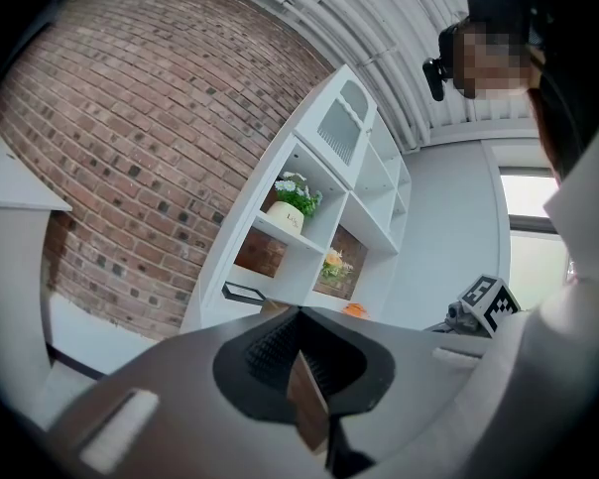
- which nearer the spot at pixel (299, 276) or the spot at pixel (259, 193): the spot at pixel (259, 193)
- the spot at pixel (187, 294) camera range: 52 cm
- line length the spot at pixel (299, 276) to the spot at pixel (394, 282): 101 cm
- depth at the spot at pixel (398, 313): 98 cm
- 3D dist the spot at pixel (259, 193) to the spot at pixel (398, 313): 128 cm
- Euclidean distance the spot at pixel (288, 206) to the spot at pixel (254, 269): 38 cm
